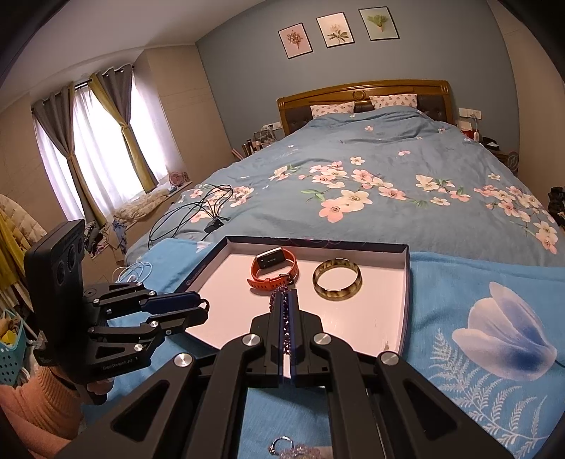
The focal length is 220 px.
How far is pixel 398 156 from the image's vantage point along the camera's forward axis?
82.6 cm

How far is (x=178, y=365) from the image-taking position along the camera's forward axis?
0.06 m

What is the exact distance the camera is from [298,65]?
169.9 cm

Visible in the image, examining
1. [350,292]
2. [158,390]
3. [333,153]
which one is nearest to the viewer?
[158,390]

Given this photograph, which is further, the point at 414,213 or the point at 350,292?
the point at 414,213

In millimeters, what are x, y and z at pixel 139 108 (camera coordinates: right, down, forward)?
(-1763, -1667, 1812)

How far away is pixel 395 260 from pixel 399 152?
34.32 inches

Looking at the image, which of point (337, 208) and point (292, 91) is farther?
point (292, 91)

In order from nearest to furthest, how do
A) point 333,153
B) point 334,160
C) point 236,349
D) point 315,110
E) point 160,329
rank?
1. point 236,349
2. point 160,329
3. point 334,160
4. point 333,153
5. point 315,110

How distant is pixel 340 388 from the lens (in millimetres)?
54

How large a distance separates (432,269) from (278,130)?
98.57 inches

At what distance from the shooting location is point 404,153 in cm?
85.6

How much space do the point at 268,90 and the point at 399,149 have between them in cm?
188.2

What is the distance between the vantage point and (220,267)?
363 millimetres

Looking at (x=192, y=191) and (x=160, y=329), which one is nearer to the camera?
(x=160, y=329)

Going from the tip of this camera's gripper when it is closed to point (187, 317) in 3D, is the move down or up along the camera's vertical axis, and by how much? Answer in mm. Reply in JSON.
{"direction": "down", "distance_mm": 27}

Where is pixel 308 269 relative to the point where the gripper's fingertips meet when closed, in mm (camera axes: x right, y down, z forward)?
(34, -2, 171)

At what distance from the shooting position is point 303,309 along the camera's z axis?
24.8 cm

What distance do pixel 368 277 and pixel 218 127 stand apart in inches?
117.49

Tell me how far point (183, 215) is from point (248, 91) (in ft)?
7.00

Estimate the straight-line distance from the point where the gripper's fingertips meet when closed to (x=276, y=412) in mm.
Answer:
120

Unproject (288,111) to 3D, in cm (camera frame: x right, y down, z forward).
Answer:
(5.4, -145.1, 203.8)

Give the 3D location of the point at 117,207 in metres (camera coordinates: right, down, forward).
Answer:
(-1.876, -0.426, 1.901)

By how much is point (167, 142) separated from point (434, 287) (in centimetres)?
277.2

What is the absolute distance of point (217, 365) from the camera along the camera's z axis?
6.4cm

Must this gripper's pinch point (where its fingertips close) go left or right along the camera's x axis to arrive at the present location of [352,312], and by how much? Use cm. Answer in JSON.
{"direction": "right", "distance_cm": 7.6}

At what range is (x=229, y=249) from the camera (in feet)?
1.26
